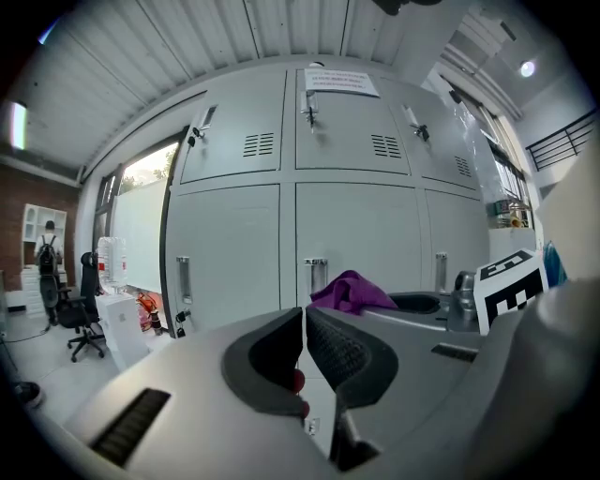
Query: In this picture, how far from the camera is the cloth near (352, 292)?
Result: Roughly 15.9 cm
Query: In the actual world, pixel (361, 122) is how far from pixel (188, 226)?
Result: Roughly 46.7 cm
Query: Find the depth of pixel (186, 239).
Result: Roughly 26.3 cm
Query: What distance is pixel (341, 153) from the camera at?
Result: Roughly 26.3 cm
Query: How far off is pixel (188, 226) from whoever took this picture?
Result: Roughly 26.5 cm
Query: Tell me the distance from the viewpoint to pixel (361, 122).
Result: Roughly 26.8 cm
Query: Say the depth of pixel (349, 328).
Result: Roughly 7.2 cm
